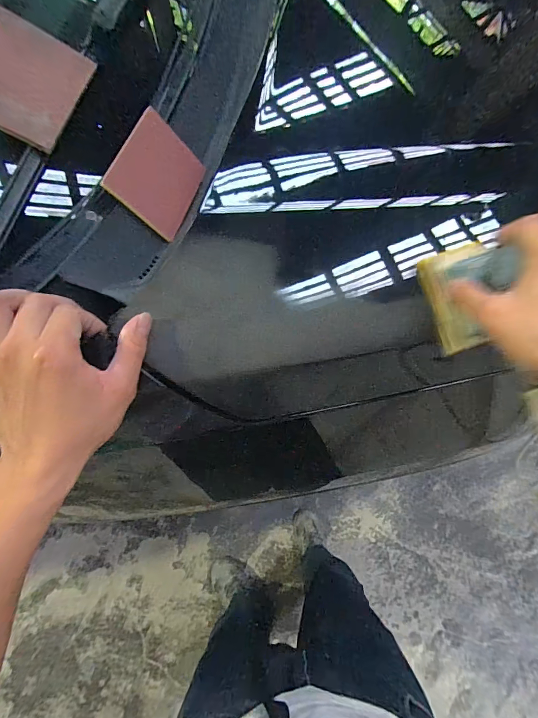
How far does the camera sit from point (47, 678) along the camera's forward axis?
108.9 cm

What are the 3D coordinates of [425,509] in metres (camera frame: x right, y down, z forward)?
(0.617, 0.591, 1.408)

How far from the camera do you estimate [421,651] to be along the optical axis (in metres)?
1.225

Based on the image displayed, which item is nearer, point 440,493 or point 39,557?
point 39,557

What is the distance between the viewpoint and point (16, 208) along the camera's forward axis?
0.266m

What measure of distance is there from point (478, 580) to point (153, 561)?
1201mm

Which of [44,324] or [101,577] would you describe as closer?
[44,324]

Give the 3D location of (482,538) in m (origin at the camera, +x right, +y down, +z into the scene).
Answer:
(0.834, 0.703, 1.398)

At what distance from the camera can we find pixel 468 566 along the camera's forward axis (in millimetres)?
1359

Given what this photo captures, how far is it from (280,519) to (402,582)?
49.9cm

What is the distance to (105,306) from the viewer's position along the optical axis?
0.326 m

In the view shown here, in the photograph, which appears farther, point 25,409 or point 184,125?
point 184,125

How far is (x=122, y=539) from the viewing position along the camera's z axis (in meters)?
1.221

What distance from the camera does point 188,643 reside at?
1165 mm

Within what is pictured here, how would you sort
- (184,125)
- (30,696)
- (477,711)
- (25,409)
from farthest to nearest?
(477,711)
(30,696)
(184,125)
(25,409)

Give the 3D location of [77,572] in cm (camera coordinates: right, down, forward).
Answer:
(-63.2, 70.4, 117.7)

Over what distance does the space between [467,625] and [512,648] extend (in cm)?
16.9

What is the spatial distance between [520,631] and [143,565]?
1368mm

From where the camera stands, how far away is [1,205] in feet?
0.845

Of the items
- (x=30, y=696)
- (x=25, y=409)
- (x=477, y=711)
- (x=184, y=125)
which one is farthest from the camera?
(x=477, y=711)

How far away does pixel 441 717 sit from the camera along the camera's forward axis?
117.1cm

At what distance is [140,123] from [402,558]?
4.996 ft

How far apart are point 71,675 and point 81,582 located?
0.827 ft
